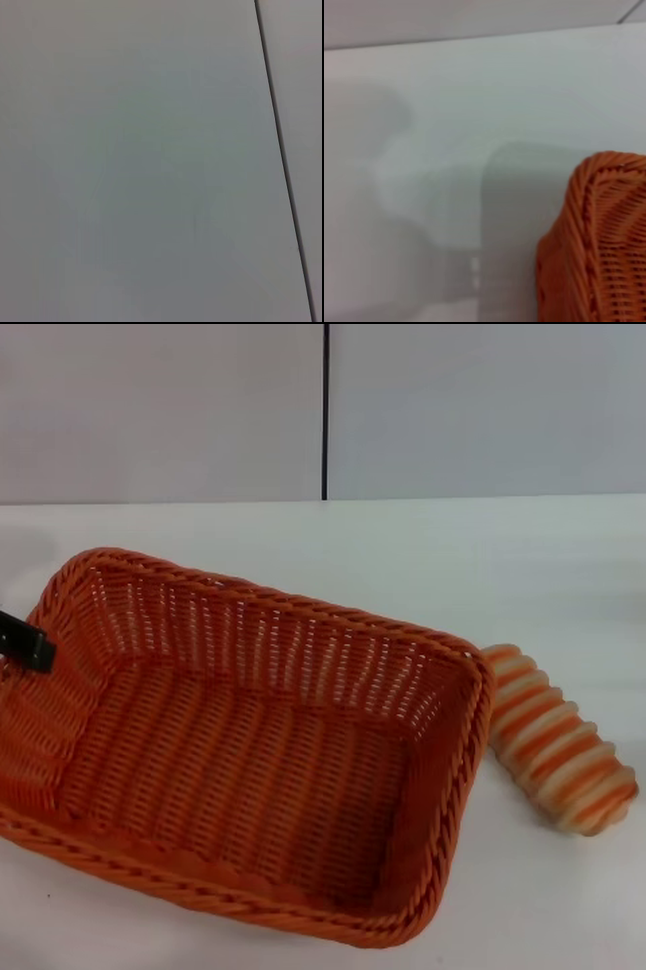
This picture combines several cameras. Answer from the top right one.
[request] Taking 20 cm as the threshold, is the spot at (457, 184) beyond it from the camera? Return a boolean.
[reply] True
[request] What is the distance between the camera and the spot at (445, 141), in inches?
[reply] 12.5 in.
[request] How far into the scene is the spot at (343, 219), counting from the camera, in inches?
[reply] 11.6 in.
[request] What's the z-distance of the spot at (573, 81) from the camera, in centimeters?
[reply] 36.6 cm.
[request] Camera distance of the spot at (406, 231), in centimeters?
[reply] 30.1 cm.
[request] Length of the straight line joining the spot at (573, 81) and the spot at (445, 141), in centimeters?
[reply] 13.1 cm.
